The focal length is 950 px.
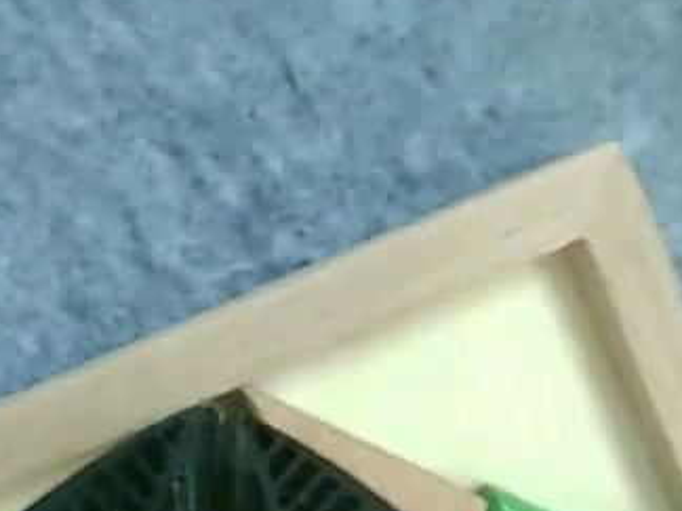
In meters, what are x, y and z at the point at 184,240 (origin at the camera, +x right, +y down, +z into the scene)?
(-0.021, -0.002, 0.125)

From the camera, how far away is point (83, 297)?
12.4cm

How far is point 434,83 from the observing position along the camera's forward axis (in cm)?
13.0

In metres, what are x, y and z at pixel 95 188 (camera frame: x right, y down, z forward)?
(-0.032, -0.009, 0.124)

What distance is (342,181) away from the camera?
128 millimetres

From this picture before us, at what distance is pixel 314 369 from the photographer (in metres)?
0.125

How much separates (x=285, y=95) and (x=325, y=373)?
0.038m

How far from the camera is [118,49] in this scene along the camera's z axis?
0.407ft

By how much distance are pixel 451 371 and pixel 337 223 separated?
0.082ft

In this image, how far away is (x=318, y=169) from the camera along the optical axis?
0.128 meters

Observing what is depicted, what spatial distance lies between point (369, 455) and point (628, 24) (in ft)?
0.226

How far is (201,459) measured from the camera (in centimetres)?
11.2

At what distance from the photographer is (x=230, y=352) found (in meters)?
0.119

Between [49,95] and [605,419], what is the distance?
8.5 centimetres

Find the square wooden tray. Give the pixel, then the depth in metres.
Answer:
[422, 266], 0.122 metres
